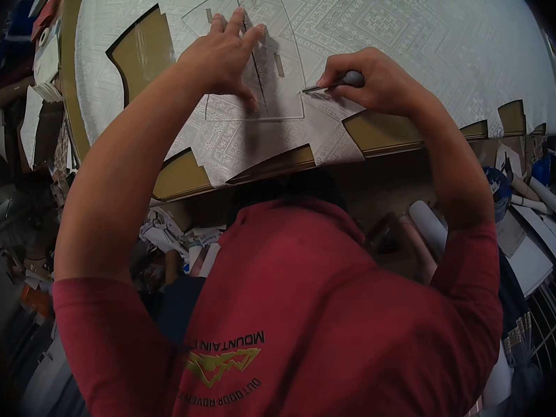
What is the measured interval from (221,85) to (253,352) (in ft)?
0.95

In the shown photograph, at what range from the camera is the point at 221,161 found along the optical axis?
35.8 centimetres

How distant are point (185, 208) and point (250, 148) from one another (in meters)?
1.38

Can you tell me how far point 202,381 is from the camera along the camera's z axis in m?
0.12

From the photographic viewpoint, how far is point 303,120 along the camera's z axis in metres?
0.32

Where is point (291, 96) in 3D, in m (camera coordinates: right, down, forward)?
(0.022, -0.174, 0.298)

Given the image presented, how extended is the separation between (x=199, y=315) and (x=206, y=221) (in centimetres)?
147.8

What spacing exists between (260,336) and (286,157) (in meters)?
0.27

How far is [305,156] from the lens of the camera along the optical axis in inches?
13.56

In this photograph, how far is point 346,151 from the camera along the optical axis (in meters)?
0.33

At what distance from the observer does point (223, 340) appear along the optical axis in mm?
165

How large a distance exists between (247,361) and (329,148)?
0.31 meters

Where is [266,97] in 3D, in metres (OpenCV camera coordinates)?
(-0.017, -0.174, 0.302)

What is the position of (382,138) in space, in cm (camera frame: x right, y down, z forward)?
(18.0, -11.9, 32.1)

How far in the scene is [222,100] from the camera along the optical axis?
310 mm

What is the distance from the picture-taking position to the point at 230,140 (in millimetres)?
343

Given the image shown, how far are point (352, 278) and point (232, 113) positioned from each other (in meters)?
0.30

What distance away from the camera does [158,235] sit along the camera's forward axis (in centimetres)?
156.3
